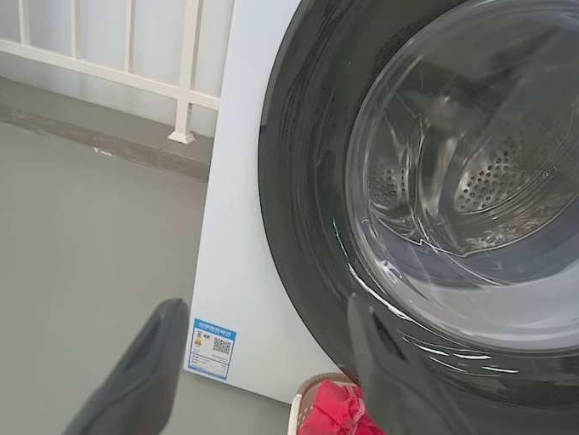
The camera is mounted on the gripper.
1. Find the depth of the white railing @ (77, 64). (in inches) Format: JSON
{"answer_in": 45.3}
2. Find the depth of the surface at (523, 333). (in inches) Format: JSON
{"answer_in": 19.4}
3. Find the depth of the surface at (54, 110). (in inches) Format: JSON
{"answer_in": 47.1}
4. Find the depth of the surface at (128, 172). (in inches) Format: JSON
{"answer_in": 45.9}
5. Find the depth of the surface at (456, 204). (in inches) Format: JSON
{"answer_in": 18.6}
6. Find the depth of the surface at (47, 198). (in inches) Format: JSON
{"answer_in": 38.0}
